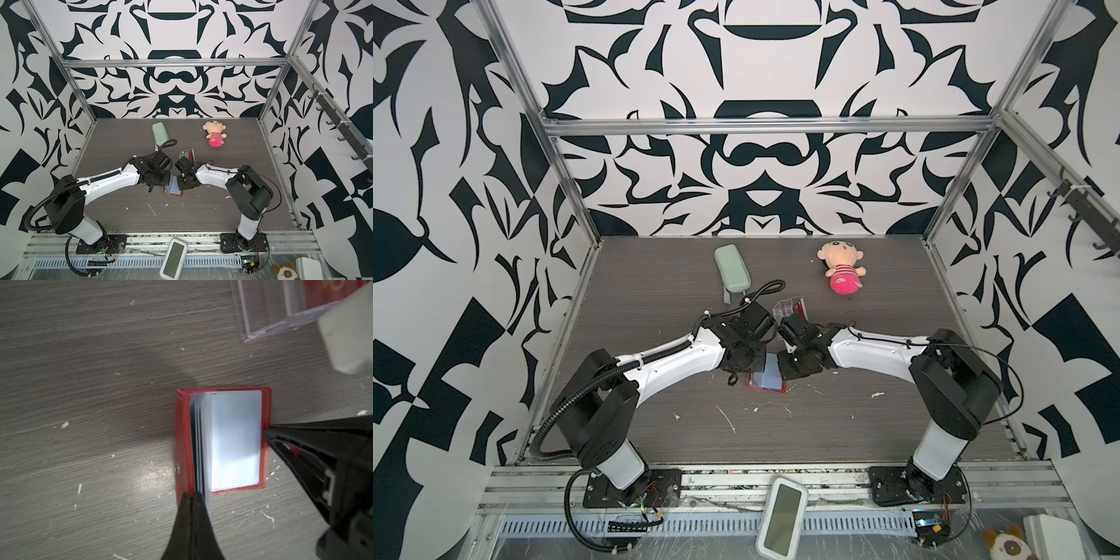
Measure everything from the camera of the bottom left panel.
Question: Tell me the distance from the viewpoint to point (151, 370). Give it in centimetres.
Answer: Around 14.0 centimetres.

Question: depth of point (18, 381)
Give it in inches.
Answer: I'd estimate 5.0 inches.

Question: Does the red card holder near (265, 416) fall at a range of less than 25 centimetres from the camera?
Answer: yes

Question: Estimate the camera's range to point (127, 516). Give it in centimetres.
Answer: It's about 16.0 centimetres away.

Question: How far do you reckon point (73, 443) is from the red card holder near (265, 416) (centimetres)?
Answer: Roughly 18.2 centimetres.

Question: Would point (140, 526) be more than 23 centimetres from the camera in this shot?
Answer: no

